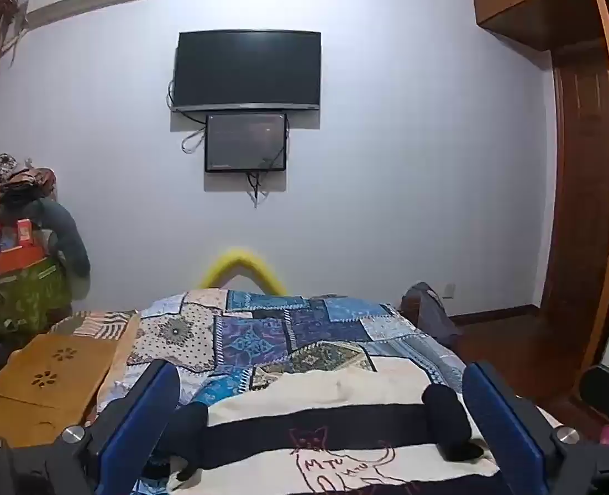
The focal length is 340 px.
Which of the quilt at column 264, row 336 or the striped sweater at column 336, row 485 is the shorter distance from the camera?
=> striped sweater
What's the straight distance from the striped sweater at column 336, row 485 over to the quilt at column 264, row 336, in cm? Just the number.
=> 57.3
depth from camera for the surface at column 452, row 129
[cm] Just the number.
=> 181.7
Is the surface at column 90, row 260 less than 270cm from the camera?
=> yes
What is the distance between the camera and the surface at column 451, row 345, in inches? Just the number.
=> 64.2
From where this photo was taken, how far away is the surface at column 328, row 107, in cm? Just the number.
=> 167.0
